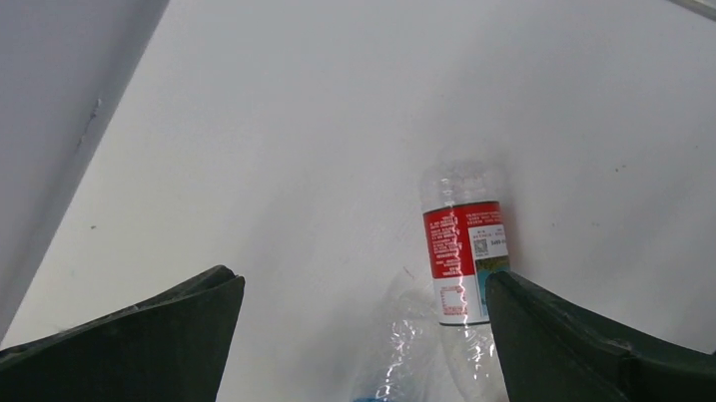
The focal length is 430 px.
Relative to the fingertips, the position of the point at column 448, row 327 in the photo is lower.
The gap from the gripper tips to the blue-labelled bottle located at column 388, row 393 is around 297 mm.
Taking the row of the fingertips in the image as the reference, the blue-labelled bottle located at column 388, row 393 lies below it.
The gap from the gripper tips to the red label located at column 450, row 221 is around 189 mm.
